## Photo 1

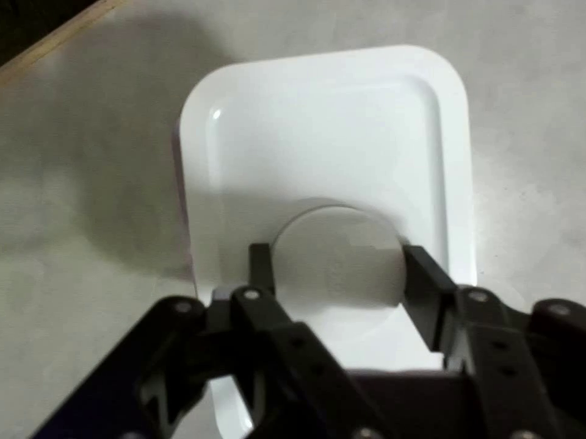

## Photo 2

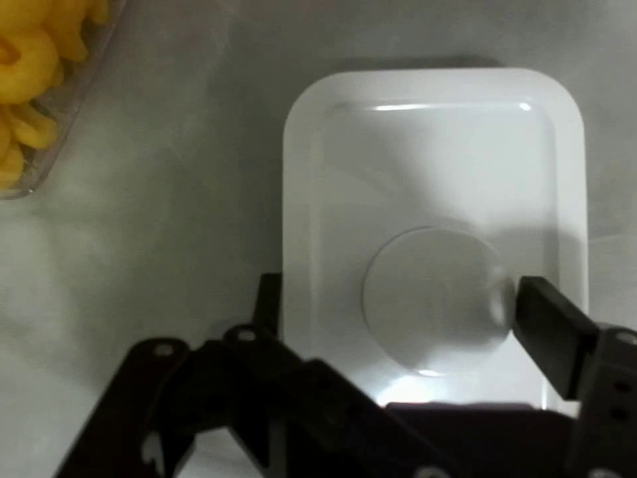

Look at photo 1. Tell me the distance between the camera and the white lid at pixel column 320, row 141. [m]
0.171
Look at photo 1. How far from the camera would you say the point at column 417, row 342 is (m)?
0.179
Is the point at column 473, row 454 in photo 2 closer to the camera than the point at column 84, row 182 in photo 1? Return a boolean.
true
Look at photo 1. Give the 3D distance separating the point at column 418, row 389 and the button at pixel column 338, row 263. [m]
0.074
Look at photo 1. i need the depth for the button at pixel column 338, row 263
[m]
0.165
